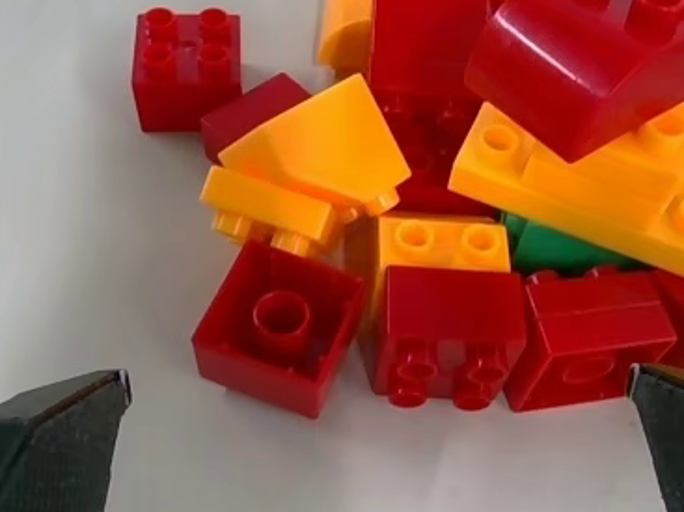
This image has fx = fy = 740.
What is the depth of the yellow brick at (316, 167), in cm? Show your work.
Real size: about 3.0 cm
Edges: (288, 110), (343, 220)
Size in pixels = sqrt((343 - 288)^2 + (220 - 110)^2) = 123 px
Distance from the camera = focal length * real size / size in pixels = 740 * 3.0 / 123 = 18.0 cm
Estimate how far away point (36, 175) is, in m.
0.206
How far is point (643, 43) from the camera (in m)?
0.122
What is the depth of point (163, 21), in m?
0.203
